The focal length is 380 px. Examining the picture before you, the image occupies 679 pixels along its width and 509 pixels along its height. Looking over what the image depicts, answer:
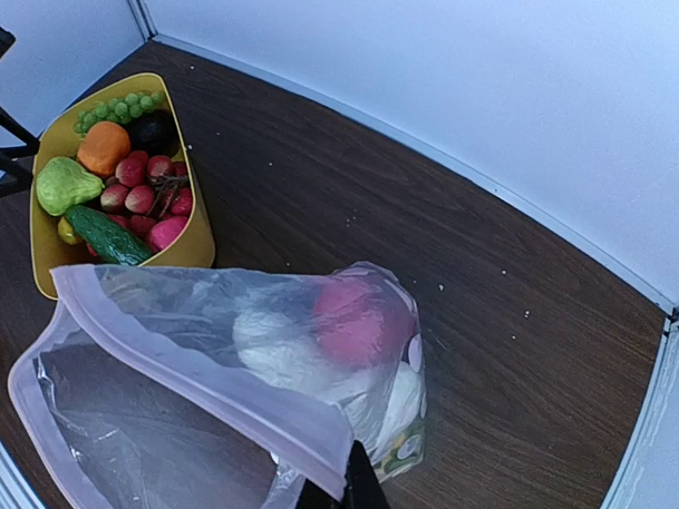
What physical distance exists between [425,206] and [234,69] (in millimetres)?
422

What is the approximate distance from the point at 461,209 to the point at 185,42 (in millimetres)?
640

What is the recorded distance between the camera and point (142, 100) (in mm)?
431

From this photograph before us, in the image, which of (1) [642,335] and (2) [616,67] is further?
(1) [642,335]

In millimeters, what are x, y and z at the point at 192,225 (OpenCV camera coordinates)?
(-142, -28, 345)

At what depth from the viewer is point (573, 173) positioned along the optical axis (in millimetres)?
404

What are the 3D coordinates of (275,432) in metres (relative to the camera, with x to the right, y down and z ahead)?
(-0.011, 0.031, 0.060)

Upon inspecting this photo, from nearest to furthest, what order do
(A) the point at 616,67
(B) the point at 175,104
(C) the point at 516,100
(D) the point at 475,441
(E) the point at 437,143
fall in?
1. (A) the point at 616,67
2. (D) the point at 475,441
3. (C) the point at 516,100
4. (E) the point at 437,143
5. (B) the point at 175,104

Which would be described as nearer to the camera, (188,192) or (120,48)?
(188,192)

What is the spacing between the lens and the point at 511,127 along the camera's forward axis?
1.373ft

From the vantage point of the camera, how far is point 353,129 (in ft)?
1.75

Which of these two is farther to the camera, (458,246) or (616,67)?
(458,246)

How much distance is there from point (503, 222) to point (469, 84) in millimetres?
184

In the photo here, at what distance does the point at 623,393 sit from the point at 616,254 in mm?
197

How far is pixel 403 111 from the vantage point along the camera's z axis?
0.51 meters

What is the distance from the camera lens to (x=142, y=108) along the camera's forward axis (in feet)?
1.43

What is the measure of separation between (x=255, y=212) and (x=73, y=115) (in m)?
0.32

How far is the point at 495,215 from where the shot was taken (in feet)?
1.55

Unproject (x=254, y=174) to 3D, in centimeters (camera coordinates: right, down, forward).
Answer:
(-11.6, -11.0, 50.2)

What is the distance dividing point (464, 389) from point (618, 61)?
0.38 m

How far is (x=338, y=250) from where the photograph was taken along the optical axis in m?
0.45

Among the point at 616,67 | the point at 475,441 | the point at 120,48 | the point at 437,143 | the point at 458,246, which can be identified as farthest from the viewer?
the point at 120,48

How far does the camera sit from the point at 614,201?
0.39 m
